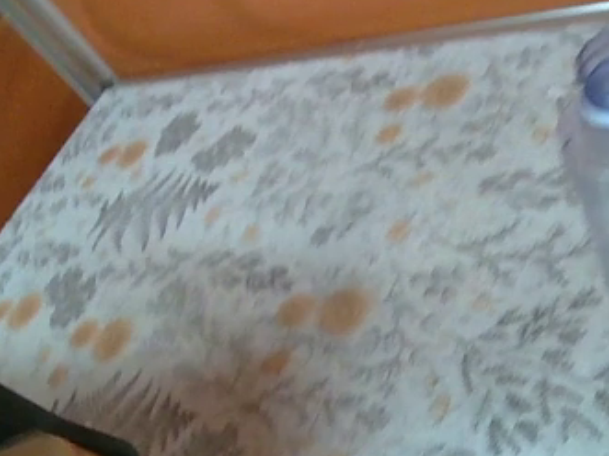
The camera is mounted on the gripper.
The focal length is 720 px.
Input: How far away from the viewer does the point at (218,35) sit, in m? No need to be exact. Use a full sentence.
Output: The point at (218,35) is at a depth of 0.81 m.
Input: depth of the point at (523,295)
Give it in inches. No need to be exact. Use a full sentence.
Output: The point at (523,295) has a depth from the camera of 16 in.
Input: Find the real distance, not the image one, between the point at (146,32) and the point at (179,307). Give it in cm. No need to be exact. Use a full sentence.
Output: The distance separating the point at (146,32) and the point at (179,307) is roughly 43 cm.
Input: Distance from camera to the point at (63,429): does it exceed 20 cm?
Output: yep
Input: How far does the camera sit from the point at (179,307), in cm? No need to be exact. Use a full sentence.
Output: Relative to the camera, the point at (179,307) sits at a depth of 56 cm.
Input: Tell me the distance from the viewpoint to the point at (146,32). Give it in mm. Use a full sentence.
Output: The distance between the lens and the point at (146,32) is 864 mm.
